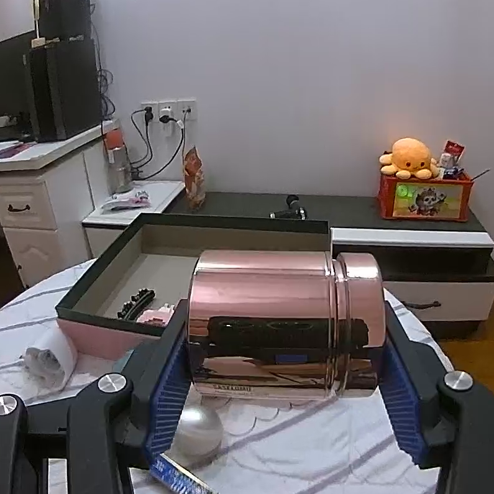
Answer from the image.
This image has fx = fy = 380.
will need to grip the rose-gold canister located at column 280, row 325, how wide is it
~50 millimeters
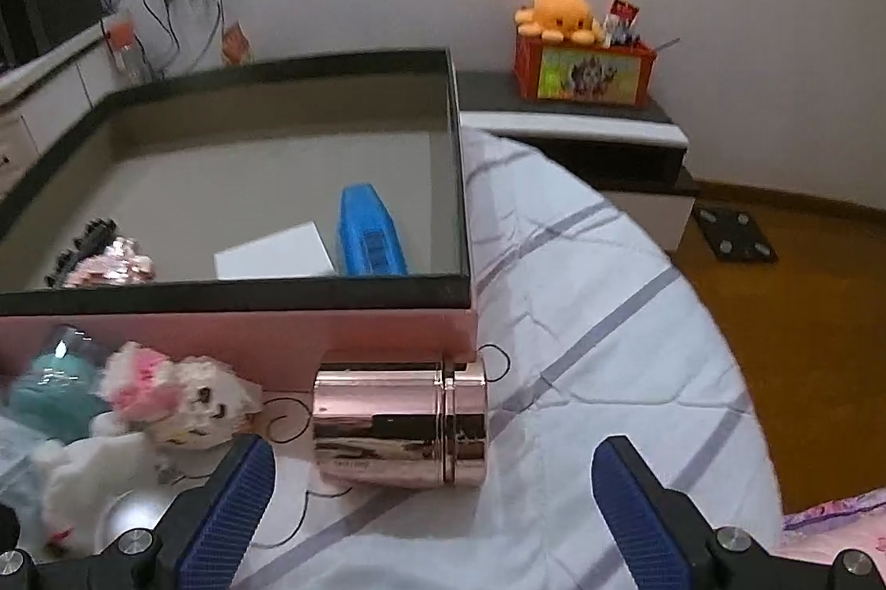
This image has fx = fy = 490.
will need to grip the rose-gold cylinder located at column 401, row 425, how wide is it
~51 millimeters
